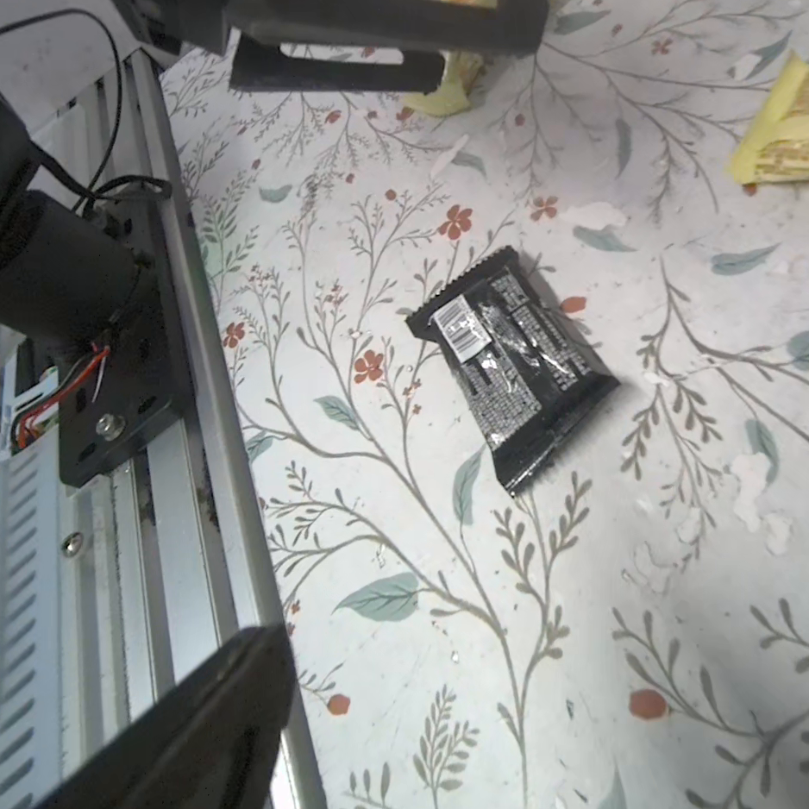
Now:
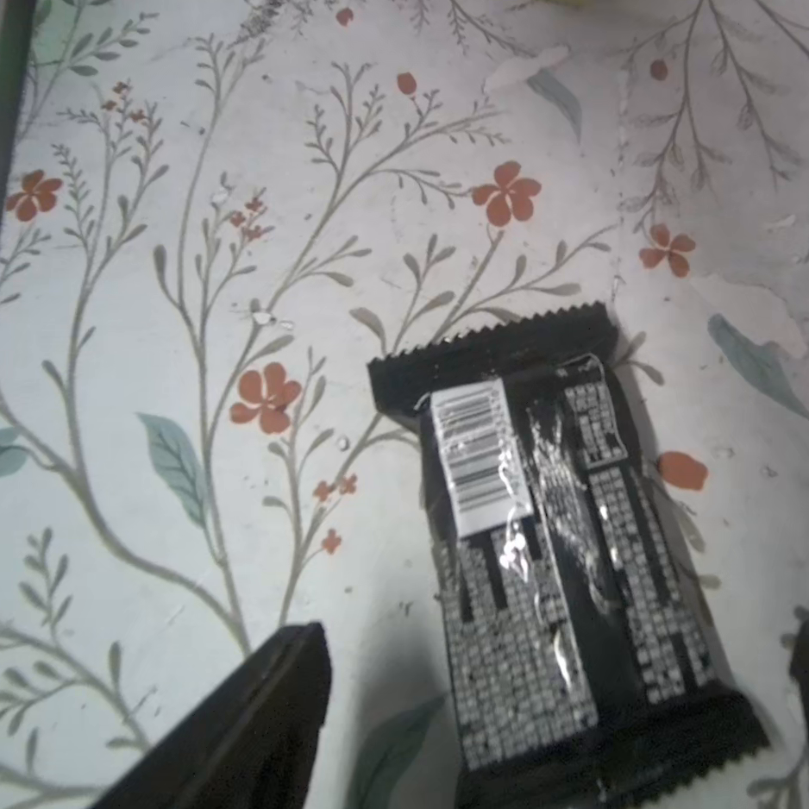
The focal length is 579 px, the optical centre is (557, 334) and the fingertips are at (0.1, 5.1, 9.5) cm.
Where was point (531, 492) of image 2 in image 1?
[487, 331]
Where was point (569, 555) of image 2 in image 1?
[512, 350]
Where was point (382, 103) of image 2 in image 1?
[381, 210]
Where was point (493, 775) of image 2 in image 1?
[504, 446]
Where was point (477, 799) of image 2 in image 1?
[502, 463]
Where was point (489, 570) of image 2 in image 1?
[479, 371]
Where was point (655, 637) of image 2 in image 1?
[559, 364]
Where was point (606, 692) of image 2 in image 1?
[542, 394]
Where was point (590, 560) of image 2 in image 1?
[522, 347]
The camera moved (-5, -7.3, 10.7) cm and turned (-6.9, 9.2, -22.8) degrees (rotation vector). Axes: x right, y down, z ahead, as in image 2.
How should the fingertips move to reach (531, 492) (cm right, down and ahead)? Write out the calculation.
Same point in image 1: (487, 331)
Lens distortion: small
With the camera's turn undone = (487, 331) rotated by (6.9, -9.2, 22.8) degrees = (412, 214)
Shift in y = 214 − 492 = -278 px
Pixels from centre = 214 − 334 = -120 px
Depth = (focal length × move down − pixels from centre × move ahead) / shift = (579 × (-7.3) − (-120) × 10.7) / (-278) = (-4226.7 − (-1284)) / (-278) = -2942.7 / (-278) = 10.6 cm
Right of the camera ≈ -0.5 cm
Down from the camera ≈ 2.7 cm
From the fingertips = (right, down, depth) − fingertips = (-0.5, 2.7, 10.6) − (0.1, 5.1, 9.5) = (-0.6, -2.4, 1.1) cm
Between the fingers? no
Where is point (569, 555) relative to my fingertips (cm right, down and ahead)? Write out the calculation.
Same point in image 1: (512, 350)
Lens distortion: small
With the camera's turn undone = (512, 350) rotated by (6.9, -9.2, 22.8) degrees = (429, 243)
Shift in y = 243 − 555 = -312 px
Pixels from centre = 243 − 334 = -91 px
Depth = (focal length × move down − pixels from centre × move ahead) / shift = (579 × (-7.3) − (-91) × 10.7) / (-312) = (-4226.7 − (-973.7)) / (-312) = -3253 / (-312) = 10.4 cm
Right of the camera ≈ 0.2 cm
Down from the camera ≈ 3.7 cm
From the fingertips = (right, down, depth) − fingertips = (0.2, 3.7, 10.4) − (0.1, 5.1, 9.5) = (0.1, -1.4, 0.9) cm
Between the fingers? maybe
